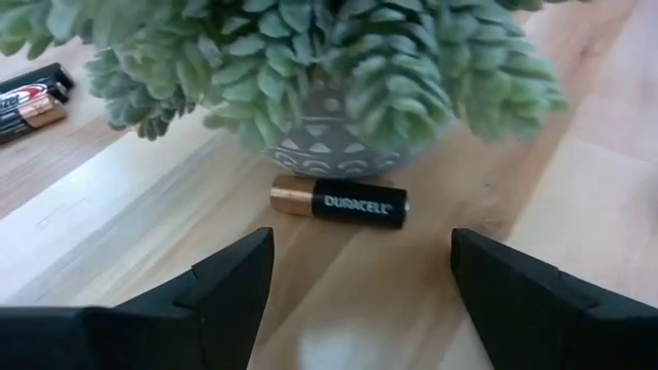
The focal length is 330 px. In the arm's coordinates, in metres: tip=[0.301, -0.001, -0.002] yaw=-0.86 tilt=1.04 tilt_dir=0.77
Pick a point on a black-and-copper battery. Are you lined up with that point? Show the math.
Black-and-copper battery: pixel (339, 200)
Spot straight below the gripper: (363, 250)
Offset right in the image ≈ -0.006 m
Offset up in the image ≈ 0.013 m
Image right, in the arm's axes = (cos(yaw), sin(yaw)) = (cos(-0.86), sin(-0.86)) = (0.652, -0.758)
Image up, in the arm's axes = (-sin(yaw), cos(yaw)) = (0.758, 0.652)
Move = offset right × image right + offset up × image up = -0.006 × (0.652, -0.758) + 0.013 × (0.758, 0.652) = (0.006, 0.013) m
Goal = tip + move = (0.301, -0.001) + (0.006, 0.013) = (0.307, 0.012) m
Distance to move = √(0.006² + 0.013²) = 0.014 m
Lined up (within 0.02 m)? 0.014 < 0.02, so yes
